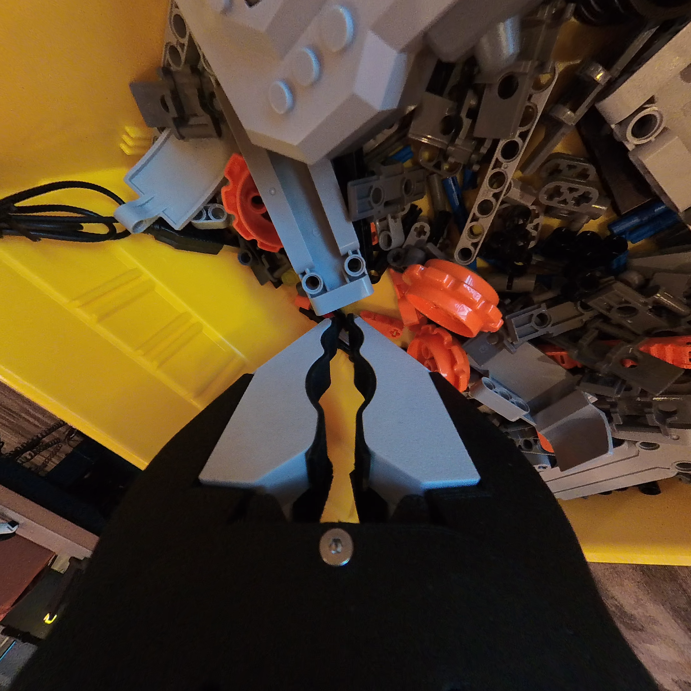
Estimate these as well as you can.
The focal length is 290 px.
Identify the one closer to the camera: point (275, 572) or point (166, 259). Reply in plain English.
Of point (275, 572) and point (166, 259), the one in front from the camera's view is point (275, 572).

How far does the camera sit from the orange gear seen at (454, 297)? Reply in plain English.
The range from the camera to the orange gear seen at (454, 297) is 3.7 inches.

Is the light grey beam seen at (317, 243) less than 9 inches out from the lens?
yes

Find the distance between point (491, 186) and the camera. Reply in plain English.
In this image, the depth of point (491, 186) is roughly 3.8 inches.

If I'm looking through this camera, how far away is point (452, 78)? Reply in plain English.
Point (452, 78) lies at roughly 3.4 inches from the camera.

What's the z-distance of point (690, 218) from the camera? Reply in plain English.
The distance between the camera and point (690, 218) comes out to 3.2 inches.

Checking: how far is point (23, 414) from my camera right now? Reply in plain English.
Looking through the camera, point (23, 414) is about 111.2 inches away.

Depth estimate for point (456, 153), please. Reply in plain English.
The camera depth at point (456, 153) is 3.6 inches.

